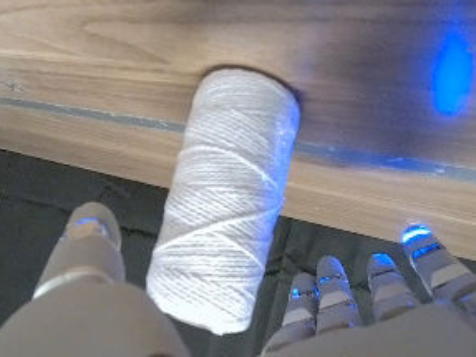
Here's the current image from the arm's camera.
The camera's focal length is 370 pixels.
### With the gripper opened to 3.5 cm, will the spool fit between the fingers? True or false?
false

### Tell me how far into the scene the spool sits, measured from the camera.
14.4 cm

